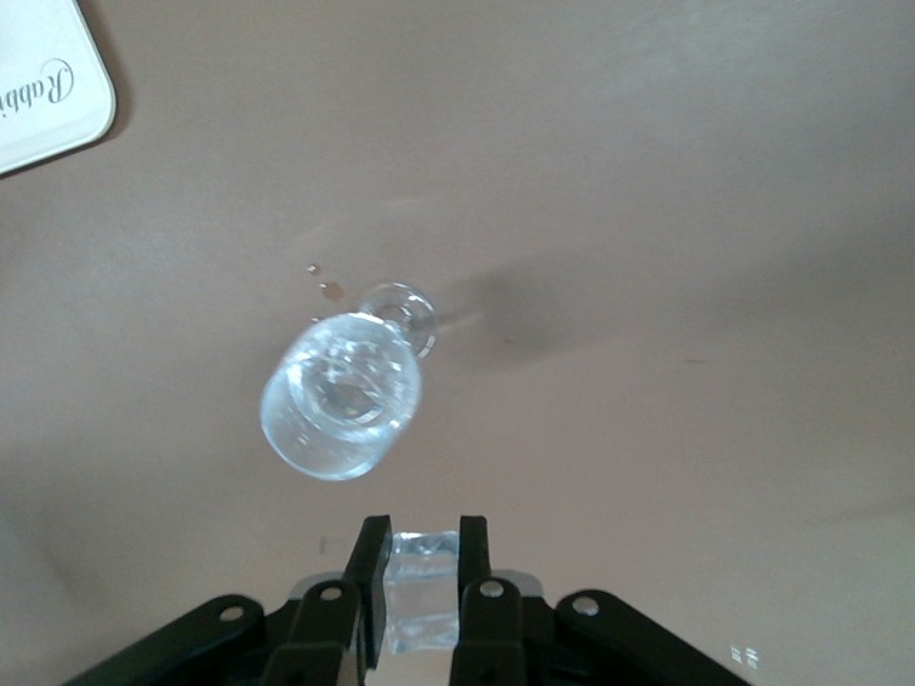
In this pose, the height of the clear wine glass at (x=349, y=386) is 18.3 cm.
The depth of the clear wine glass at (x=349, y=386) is 29.8 cm.
